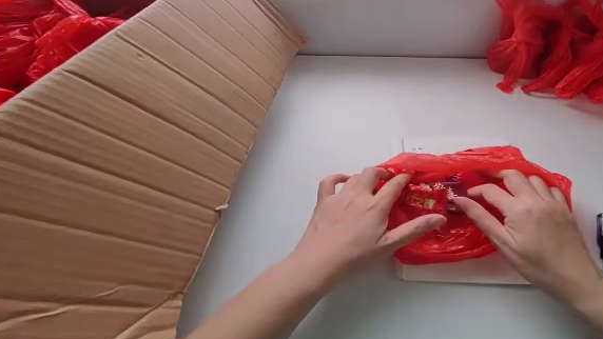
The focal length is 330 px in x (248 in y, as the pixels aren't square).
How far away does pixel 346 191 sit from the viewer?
0.36m

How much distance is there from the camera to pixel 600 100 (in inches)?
15.10

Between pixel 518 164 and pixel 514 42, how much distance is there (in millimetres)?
285

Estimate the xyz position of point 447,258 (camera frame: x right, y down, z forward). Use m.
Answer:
(0.138, 0.110, 0.336)

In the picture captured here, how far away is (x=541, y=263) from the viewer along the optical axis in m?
0.27

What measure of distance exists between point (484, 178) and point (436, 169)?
0.06 metres

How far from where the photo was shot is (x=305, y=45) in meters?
0.53

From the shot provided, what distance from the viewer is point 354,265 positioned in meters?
0.31

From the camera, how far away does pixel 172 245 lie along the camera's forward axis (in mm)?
336

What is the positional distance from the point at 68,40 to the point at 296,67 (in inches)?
11.28

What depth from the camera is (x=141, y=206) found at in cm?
31.8

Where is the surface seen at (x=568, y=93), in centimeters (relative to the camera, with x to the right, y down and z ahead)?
(39.7, -13.6, 41.0)

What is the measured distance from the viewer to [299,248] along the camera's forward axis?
13.11 inches

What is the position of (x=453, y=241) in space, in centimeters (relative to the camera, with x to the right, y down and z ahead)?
(14.7, 9.3, 33.8)

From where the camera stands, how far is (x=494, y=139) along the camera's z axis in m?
0.51

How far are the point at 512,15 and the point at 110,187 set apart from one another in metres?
0.53
